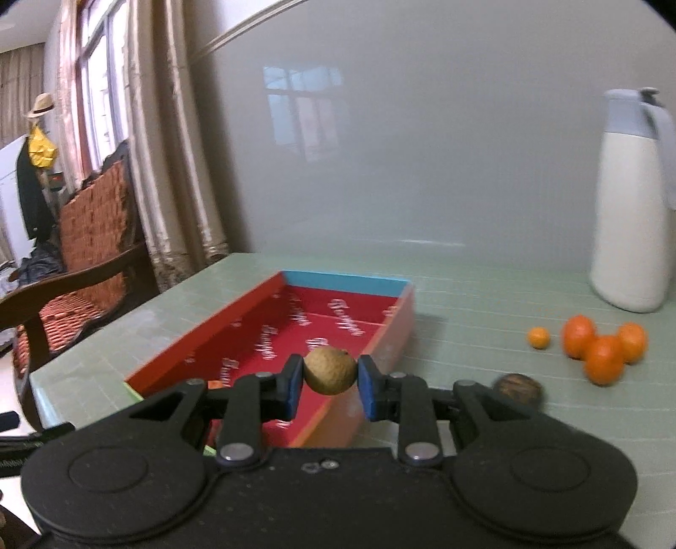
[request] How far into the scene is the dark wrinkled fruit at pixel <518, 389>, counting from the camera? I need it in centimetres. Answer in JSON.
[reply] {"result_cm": 18.7}
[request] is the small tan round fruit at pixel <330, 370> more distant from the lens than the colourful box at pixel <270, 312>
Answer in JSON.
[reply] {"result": false}
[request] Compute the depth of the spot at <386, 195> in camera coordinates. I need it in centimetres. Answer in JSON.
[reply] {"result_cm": 50.9}
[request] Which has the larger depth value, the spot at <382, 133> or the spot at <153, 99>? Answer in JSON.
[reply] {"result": "spot at <153, 99>"}
